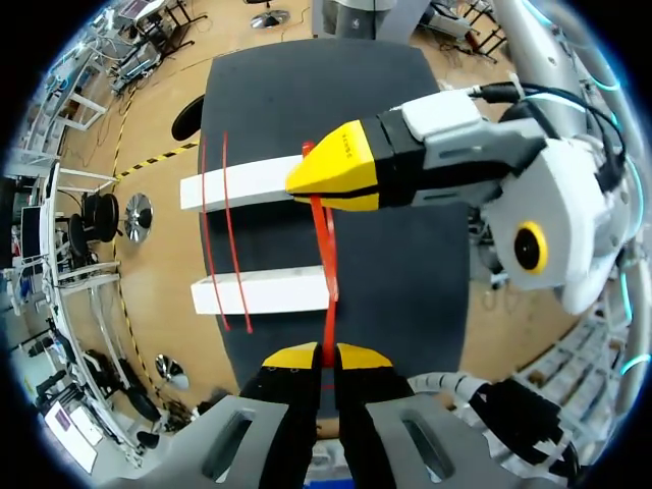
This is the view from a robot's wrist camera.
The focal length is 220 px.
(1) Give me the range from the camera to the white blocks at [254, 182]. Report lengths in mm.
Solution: Approximately 352 millimeters.
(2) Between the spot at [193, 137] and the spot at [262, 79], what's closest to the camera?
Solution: The spot at [262, 79].
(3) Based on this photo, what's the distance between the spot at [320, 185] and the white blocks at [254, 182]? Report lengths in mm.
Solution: Approximately 300 millimeters.
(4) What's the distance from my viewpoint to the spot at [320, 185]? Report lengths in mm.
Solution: Approximately 99 millimeters.
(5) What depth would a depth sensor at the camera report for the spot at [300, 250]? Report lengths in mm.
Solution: Approximately 480 millimeters.
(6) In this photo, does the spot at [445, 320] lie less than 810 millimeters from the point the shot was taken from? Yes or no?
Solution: Yes.
